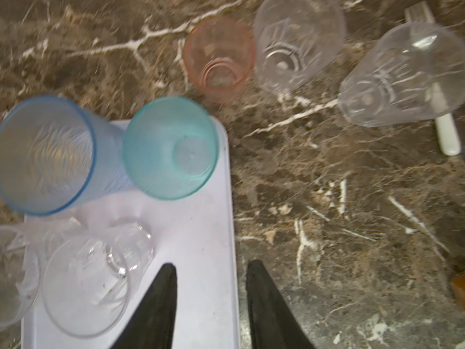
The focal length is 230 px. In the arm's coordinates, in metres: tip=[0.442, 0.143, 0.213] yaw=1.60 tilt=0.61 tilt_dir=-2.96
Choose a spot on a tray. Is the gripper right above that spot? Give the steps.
Tray: pixel (190, 223)
Where the gripper would land: (226, 207)
Error right in the picture: about -0.046 m
Error up in the picture: about -0.019 m
Picture right, in the arm's axes = (cos(yaw), sin(yaw)) = (cos(1.60), sin(1.60)) = (-0.029, 1.000)
Picture up, in the arm's axes = (-sin(yaw), cos(yaw)) = (-1.000, -0.029)
Move = error right * picture right + error up * picture up = -0.046 * (-0.029, 1.000) + (-0.019) * (-1.000, -0.029) = (0.020, -0.045) m
Target = tip + move = (0.442, 0.143) + (0.020, -0.045) = (0.462, 0.098) m
Distance to move = sqrt(0.020^2 + (-0.045)^2) = 0.049 m
Lined up (within 0.02 m)? 0.049 >= 0.02, so no
